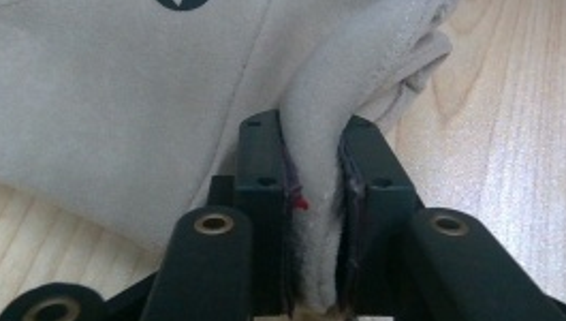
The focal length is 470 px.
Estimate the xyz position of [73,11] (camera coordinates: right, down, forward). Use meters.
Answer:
(-0.059, -0.042, 0.125)

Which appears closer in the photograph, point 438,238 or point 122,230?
point 438,238

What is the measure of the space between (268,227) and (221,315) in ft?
0.09

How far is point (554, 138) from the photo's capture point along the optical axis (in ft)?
0.41

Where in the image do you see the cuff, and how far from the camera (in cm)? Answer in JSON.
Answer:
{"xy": [315, 197], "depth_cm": 8.9}

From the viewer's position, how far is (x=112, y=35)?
12.3 cm

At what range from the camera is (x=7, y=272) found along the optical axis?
11.0cm

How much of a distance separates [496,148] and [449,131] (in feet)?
0.04

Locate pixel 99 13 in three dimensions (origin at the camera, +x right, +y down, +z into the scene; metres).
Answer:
(-0.051, -0.041, 0.125)

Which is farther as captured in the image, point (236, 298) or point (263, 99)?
point (263, 99)

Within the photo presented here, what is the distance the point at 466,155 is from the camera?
0.12 metres

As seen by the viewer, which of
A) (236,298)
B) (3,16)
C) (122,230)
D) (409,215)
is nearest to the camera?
(236,298)

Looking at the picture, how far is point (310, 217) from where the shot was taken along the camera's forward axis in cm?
8.8

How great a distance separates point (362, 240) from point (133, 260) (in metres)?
0.05

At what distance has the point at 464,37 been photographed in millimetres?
139

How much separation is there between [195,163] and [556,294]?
86mm

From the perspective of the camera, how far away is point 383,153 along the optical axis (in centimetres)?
8.9

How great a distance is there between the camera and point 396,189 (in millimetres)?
78
